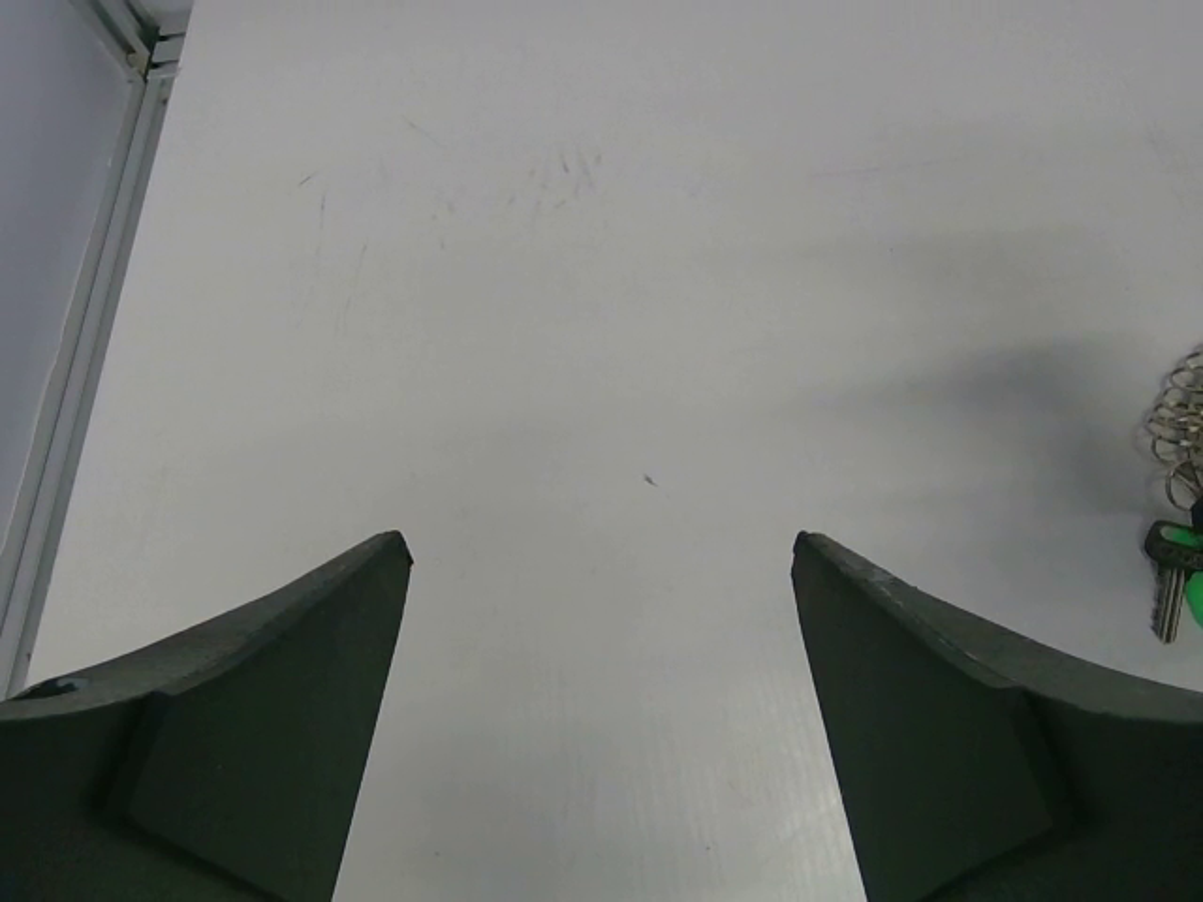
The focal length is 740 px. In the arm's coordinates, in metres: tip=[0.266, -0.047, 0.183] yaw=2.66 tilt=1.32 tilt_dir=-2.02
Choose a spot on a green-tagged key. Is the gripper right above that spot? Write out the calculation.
Green-tagged key: at (1171, 544)
Where the gripper would land: (647, 679)
Error right in the image ≈ 0.220 m
Error up in the image ≈ 0.050 m
Image right, in the arm's axes = (cos(yaw), sin(yaw)) = (cos(2.66), sin(2.66)) = (-0.886, 0.463)
Image up, in the arm's axes = (-sin(yaw), cos(yaw)) = (-0.463, -0.886)
Move = error right · image right + error up · image up = 0.220 · (-0.886, 0.463) + 0.050 · (-0.463, -0.886) = (-0.218, 0.058) m
Goal = tip + move = (0.266, -0.047) + (-0.218, 0.058) = (0.048, 0.011) m
Length of the move = √((-0.218)² + 0.058²) = 0.226 m
Lined up (within 0.02 m)? 0.226 ≥ 0.02, so no
